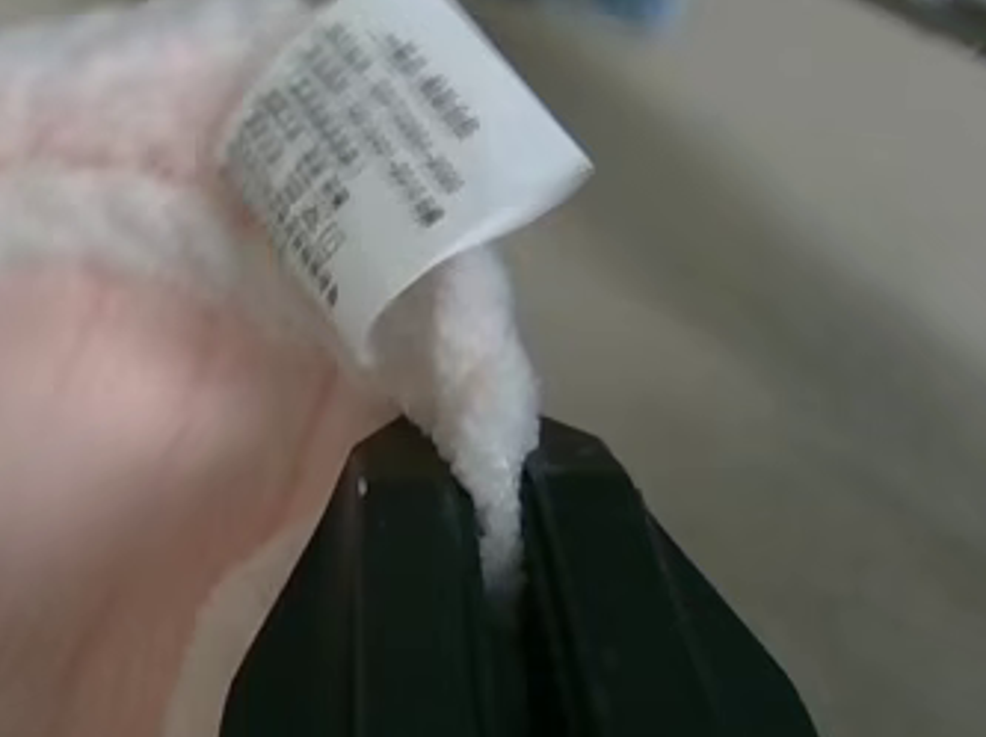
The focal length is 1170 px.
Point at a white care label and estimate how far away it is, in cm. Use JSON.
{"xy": [395, 149], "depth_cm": 8.9}
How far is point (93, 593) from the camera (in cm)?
10.8
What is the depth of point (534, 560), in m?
0.07
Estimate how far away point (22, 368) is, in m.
0.11
